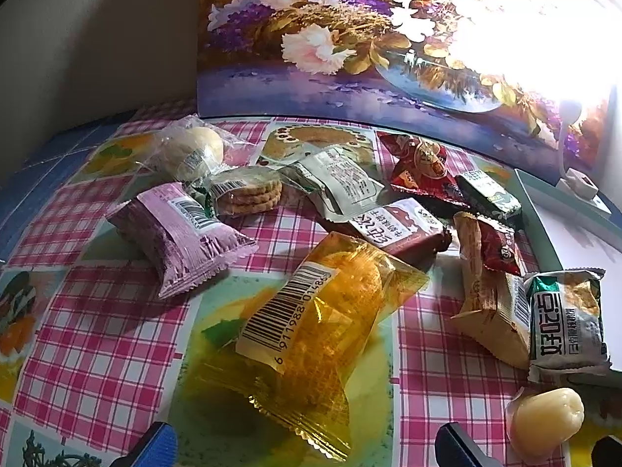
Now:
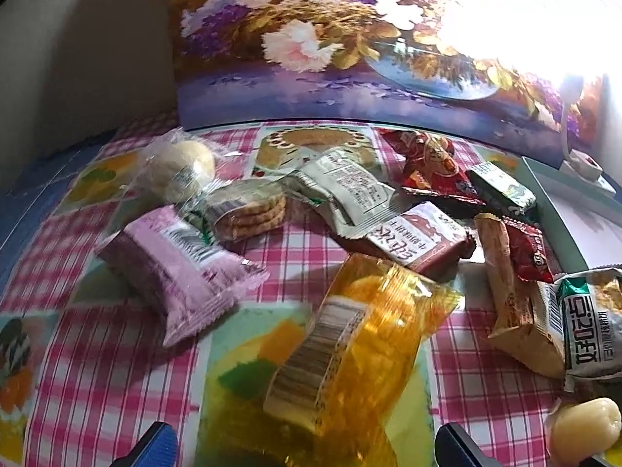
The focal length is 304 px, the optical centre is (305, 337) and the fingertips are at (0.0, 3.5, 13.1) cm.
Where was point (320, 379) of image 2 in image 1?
[284, 324]
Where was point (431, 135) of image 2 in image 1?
[425, 141]
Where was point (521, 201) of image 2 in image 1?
[505, 207]
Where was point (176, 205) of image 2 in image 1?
[184, 183]
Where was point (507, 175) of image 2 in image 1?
[496, 183]
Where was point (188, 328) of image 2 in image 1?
[182, 285]
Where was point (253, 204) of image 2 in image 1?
[252, 186]
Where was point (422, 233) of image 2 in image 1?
[400, 223]
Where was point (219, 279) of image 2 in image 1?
[213, 246]
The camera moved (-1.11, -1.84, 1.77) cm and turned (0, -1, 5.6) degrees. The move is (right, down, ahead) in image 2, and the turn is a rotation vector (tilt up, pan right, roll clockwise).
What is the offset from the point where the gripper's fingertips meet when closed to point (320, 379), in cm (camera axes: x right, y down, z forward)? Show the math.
Same point in image 1: (284, 324)
Lens distortion: small
Corrected for the turn = (284, 324) rotated by (0, 1, -5.6) degrees = (288, 326)
Disparity in y = 326 - 379 = -53 px
Pixels from centre = 326 - 337 = -11 px
Depth = (focal length * move down - pixels from centre * move ahead) / disparity = (304 * (-1.84) - (-11) * 1.77) / (-53) = (-559.36 - (-19.47)) / (-53) = -539.89 / (-53) = 10.2 cm
Right of the camera = (x - centre x) * depth / focal length = (320 - 305) * 10.2 / 304 = 0.5 cm
Down from the camera = (y - centre y) * depth / focal length = (379 - 337) * 10.2 / 304 = 1.4 cm
From the fingertips = (right, down, depth) - fingertips = (0.5, 1.4, 10.2) - (0.0, 3.5, 13.1) = (0.5, -2.1, -2.9) cm
If I closed now, would that point be between the fingertips? no
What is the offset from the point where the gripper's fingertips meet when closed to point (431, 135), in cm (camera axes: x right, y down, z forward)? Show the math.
Same point in image 1: (425, 141)
Lens distortion: too large to triangulate
Depth: about 18.1 cm
Right of the camera: about 9.7 cm
Down from the camera: about -15.5 cm
From the fingertips = (right, down, depth) - fingertips = (9.7, -15.5, 18.1) - (0.0, 3.5, 13.1) = (9.7, -19.0, 5.0) cm
If I closed now, would that point be between the fingertips? no
